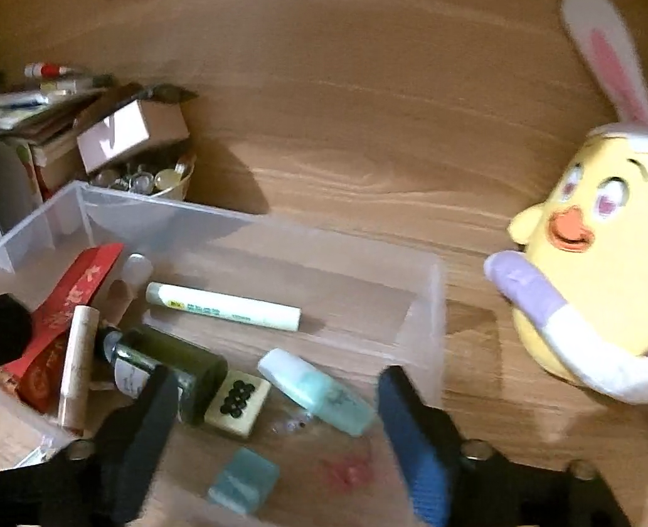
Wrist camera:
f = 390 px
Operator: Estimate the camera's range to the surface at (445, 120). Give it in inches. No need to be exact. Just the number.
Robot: 11
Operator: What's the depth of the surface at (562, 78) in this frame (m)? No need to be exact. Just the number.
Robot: 0.24
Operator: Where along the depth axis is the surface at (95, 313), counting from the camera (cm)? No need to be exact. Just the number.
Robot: 19
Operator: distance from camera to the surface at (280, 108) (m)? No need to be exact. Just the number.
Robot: 0.31
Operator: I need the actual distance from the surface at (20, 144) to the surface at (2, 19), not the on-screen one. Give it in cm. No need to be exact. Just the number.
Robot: 22
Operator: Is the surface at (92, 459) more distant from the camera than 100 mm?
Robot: No.
